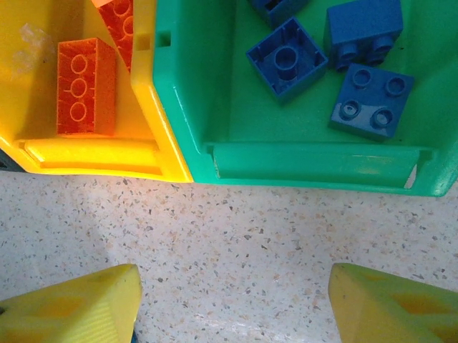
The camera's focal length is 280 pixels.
Q: Moving the orange lego at pixel (86, 63) horizontally to reach the blue brick at pixel (288, 60): right or left?
(a) left
(b) right
A: b
Q: Relative to the small blue lego at pixel (275, 12), tell me if the orange lego at pixel (86, 63) is right or left in the image.
(a) right
(b) left
A: b
